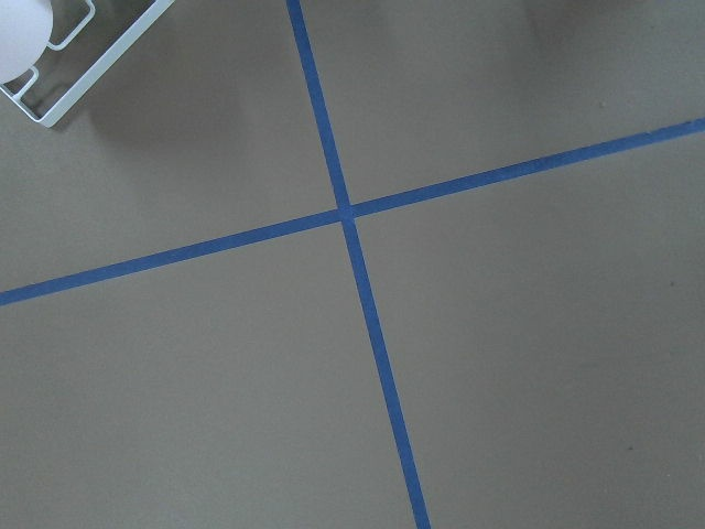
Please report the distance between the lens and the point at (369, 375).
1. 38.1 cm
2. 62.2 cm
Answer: 1
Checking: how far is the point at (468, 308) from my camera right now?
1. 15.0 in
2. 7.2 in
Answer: 1
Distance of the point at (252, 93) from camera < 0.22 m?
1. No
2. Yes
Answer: 1
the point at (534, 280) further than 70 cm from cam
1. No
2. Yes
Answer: 1
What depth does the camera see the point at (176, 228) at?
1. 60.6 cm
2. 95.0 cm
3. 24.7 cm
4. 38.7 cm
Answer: 4
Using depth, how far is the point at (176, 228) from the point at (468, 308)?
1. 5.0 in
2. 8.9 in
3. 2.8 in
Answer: 2
